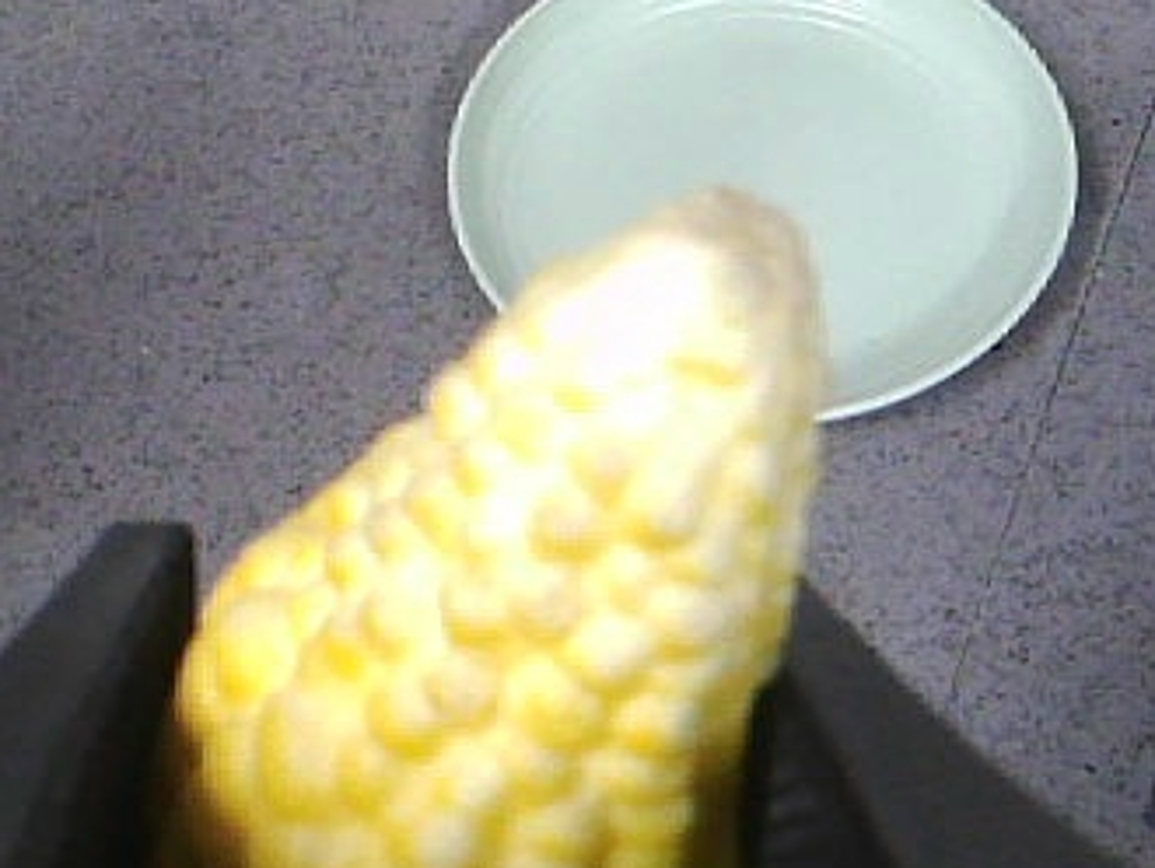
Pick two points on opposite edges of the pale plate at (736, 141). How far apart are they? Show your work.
True span ≈ 19.4 cm
Endpoints: (489, 55), (1057, 254)
Apparent span = √((1057 − 489)² + (254 − 55)²) = 602 px
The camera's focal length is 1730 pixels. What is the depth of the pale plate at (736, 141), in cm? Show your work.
Distance from the camera = focal length × true span / apparent span = 1730 × 19.4 / 602 = 55.8 cm
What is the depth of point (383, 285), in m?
0.572
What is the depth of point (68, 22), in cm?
66.7
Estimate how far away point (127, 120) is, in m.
0.634
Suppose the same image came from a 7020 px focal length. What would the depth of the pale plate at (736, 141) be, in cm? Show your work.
Distance from the camera = focal length × true span / apparent span = 7020 × 19.4 / 602 = 226.2 cm
